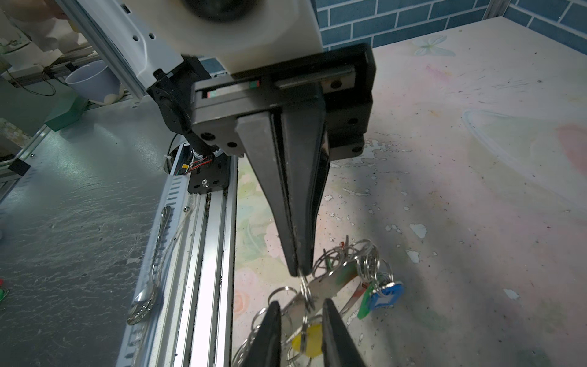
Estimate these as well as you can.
From the viewpoint of this photo, pixel [72, 55] is 0.827 m away.
The photo places the spoon @ [149, 286] at a depth of 0.273 m.
In camera coordinates, the paper cup @ [92, 83] has a depth of 0.553 m.
Of pixel [107, 158] and pixel [337, 305], nearest the camera position is pixel [337, 305].
Looking through the camera, pixel [356, 136] is about 0.130 m away.
From the look of it, pixel [396, 183] is 0.311 m from the camera.
The actual distance between the paper cup @ [92, 83] and the spoon @ [149, 286] is close to 0.597 m.
